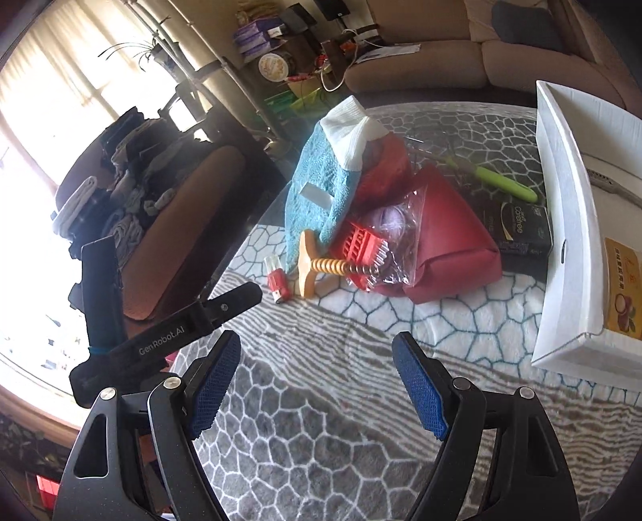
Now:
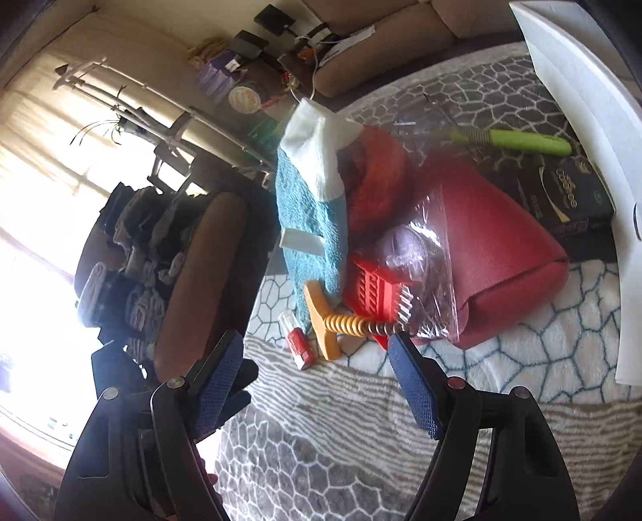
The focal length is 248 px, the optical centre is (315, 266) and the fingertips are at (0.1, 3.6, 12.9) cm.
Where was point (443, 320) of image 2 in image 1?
[405, 271]
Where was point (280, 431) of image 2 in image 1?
[242, 355]
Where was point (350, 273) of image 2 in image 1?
[341, 230]
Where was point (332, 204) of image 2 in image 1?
[352, 174]
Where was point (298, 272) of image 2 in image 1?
[295, 224]
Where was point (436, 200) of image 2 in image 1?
[420, 195]
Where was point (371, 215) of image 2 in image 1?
[373, 192]
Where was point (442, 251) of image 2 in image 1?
[416, 226]
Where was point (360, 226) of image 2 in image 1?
[363, 196]
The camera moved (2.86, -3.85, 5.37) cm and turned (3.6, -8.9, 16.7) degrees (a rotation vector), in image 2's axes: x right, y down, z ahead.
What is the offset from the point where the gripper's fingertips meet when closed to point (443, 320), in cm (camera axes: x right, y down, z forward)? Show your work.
Match in image 1: (405, 271)
Lens distortion: too large to triangulate
Depth by eye ≈ 11.8 cm
Right of the camera ≈ 6.9 cm
Down from the camera ≈ 2.9 cm
From the fingertips = (right, down, depth) - fingertips = (6.9, 2.9, 11.8) - (0.1, 3.6, 12.9) = (6.8, -0.7, -1.1) cm
Between the fingers? no
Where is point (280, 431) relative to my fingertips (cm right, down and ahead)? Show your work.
Match in image 1: (242, 355)
Lens distortion: too large to triangulate
Depth by eye ≈ 22.1 cm
Right of the camera ≈ -3.7 cm
Down from the camera ≈ 17.7 cm
From the fingertips = (right, down, depth) - fingertips = (-3.7, 17.7, 22.1) - (0.1, 3.6, 12.9) = (-3.8, 14.1, 9.2) cm
Between the fingers? no
